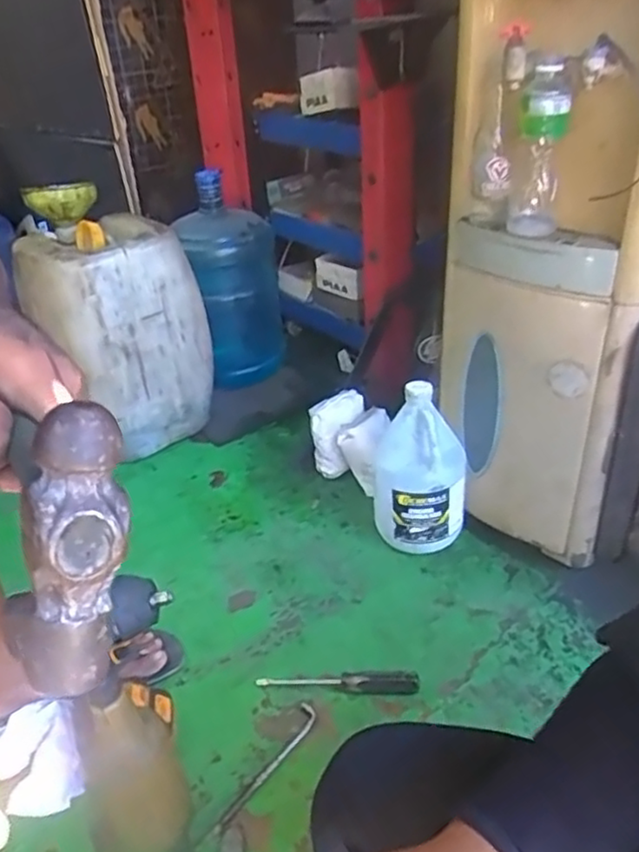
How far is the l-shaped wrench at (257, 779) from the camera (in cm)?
83.9
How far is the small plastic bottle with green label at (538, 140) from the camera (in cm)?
87.9
